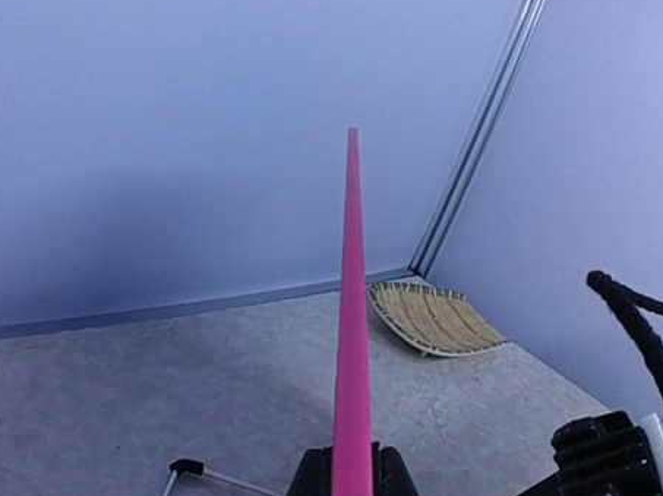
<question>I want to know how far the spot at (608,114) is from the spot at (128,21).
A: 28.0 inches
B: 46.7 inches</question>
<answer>A</answer>
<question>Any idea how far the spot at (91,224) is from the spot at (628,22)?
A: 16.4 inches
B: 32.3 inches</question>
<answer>B</answer>
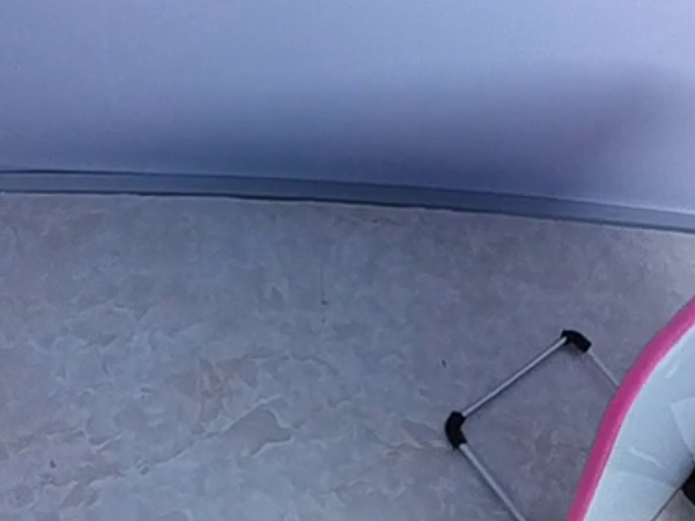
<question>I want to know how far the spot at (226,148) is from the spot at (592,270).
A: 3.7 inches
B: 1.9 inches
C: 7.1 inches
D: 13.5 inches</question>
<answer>D</answer>
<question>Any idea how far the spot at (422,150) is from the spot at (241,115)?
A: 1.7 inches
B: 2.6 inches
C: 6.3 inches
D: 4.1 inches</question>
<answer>C</answer>
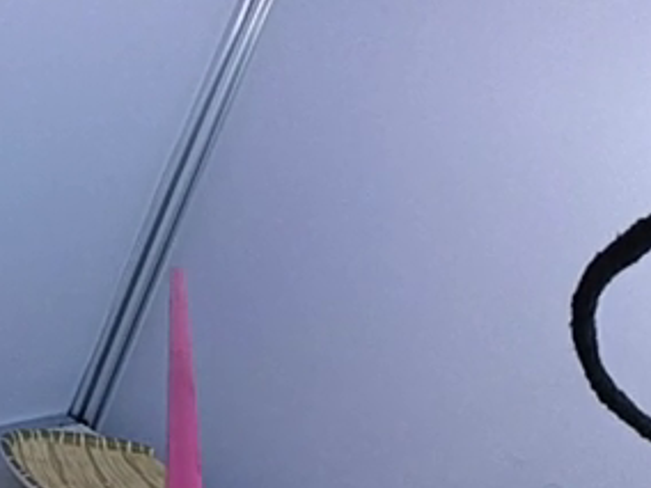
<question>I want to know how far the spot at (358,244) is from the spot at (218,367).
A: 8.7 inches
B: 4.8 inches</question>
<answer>A</answer>
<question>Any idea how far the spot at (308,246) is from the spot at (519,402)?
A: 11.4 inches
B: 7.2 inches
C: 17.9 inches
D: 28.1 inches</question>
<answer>A</answer>
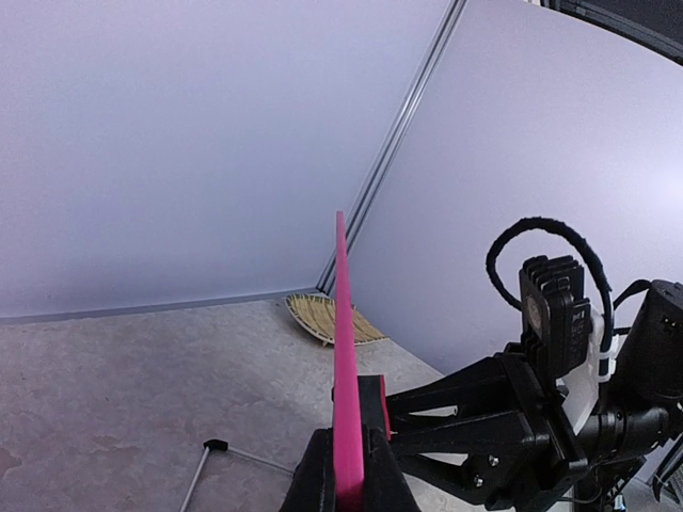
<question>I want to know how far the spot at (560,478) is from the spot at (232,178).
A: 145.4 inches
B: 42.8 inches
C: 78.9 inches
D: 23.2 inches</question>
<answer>D</answer>
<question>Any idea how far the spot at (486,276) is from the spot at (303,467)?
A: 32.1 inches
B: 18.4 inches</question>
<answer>A</answer>
